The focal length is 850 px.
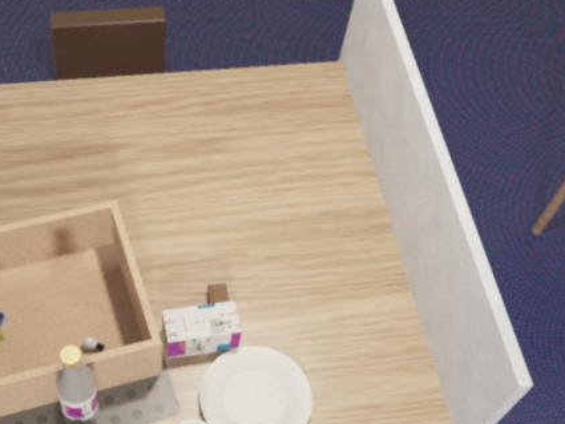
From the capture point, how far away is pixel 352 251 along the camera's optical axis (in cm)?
167.2

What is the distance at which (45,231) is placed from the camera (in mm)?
1502

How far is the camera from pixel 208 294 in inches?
61.67

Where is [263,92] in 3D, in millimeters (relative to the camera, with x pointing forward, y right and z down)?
(1883, -41, -259)

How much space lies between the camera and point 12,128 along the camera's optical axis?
174.0 centimetres

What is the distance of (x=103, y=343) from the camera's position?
1485 mm

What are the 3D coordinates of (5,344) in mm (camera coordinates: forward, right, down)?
(1458, -488, 233)

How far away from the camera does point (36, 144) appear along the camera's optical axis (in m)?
1.72

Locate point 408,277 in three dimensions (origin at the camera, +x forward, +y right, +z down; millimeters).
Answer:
(1646, 240, 125)

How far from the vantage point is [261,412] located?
1.45 meters

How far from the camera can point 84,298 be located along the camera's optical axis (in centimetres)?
153.2

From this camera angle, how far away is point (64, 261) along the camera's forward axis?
157.1cm
